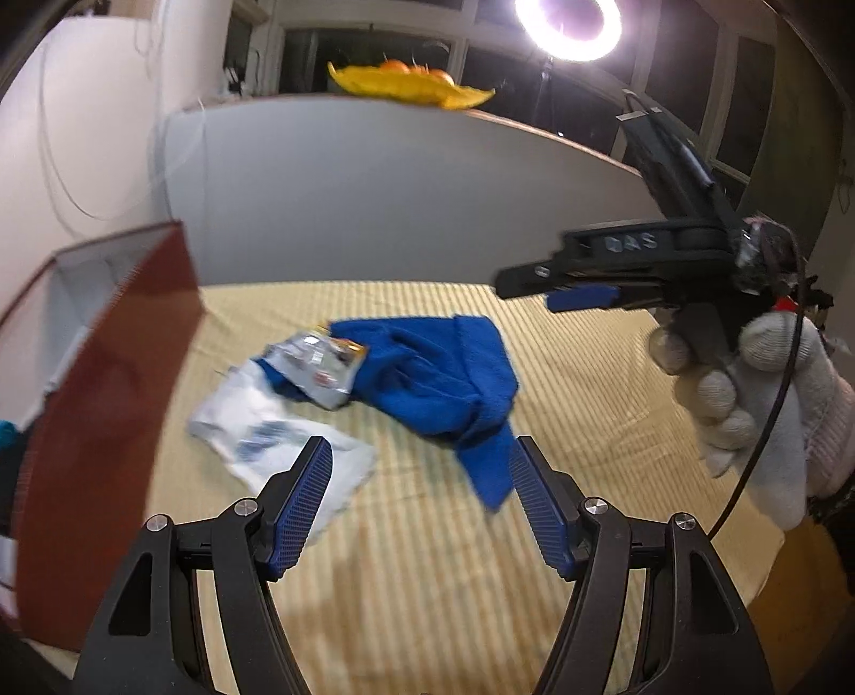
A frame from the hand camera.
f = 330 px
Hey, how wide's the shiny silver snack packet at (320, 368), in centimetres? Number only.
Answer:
4.7
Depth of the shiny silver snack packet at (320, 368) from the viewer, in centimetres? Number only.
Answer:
22.3
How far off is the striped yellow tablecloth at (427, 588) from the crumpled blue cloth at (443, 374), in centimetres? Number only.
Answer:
14.9
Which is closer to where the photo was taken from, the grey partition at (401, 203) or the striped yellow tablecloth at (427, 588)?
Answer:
striped yellow tablecloth
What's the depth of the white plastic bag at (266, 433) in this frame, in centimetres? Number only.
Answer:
19.2
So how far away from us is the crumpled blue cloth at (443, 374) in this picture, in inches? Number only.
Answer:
9.6
